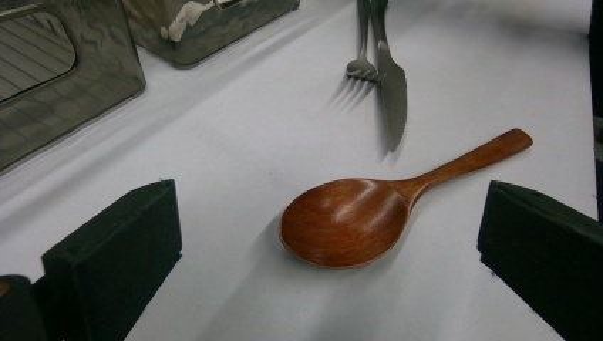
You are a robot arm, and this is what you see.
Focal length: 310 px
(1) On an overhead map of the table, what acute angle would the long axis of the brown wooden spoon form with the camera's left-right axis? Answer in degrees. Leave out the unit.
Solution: 28
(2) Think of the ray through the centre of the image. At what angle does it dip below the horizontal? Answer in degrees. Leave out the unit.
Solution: 51
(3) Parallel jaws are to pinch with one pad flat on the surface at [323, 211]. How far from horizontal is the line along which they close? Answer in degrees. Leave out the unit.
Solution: 85
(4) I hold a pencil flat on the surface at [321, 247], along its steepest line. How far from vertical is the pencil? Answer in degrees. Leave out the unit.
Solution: 64
